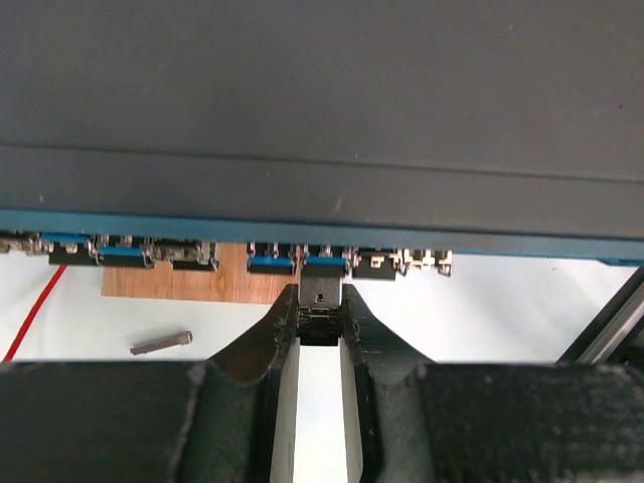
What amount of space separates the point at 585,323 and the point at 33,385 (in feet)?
1.699

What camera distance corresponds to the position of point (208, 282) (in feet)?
1.271

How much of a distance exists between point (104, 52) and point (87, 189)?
0.117ft

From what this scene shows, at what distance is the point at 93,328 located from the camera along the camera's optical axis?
382 mm

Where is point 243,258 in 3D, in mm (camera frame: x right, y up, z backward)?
(-82, -13, -394)

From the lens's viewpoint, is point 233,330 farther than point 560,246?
Yes

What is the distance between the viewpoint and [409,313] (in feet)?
1.363

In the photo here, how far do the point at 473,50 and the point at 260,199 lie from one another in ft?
0.230

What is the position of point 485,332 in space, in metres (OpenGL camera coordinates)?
(0.173, -0.095, -0.423)

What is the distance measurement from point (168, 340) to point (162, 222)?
0.323 meters

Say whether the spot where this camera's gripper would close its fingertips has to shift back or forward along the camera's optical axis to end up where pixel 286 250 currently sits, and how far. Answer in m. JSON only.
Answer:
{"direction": "back", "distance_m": 0.042}

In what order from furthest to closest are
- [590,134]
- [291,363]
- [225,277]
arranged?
[225,277] → [590,134] → [291,363]

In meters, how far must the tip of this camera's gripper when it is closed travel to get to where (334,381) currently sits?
0.282

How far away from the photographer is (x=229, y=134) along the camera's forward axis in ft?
0.328

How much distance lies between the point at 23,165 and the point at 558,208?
138 mm

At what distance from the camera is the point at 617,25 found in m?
0.109

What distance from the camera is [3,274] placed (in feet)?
1.241

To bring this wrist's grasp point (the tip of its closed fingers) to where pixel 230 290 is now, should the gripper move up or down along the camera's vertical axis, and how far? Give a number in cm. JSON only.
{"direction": "down", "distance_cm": 2.7}

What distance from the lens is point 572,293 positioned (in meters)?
0.437

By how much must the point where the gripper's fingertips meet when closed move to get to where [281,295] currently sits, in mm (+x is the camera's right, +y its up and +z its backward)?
(-12, 1, 22)

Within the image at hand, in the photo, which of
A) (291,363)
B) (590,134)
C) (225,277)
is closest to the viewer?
(291,363)

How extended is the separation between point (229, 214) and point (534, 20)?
99 mm

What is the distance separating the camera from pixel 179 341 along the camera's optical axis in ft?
1.260

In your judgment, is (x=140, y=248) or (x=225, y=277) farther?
(x=225, y=277)

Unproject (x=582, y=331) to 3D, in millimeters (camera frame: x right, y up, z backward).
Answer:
(287, -97, -436)

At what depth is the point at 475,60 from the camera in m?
0.105

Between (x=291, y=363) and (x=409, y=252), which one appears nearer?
(x=291, y=363)
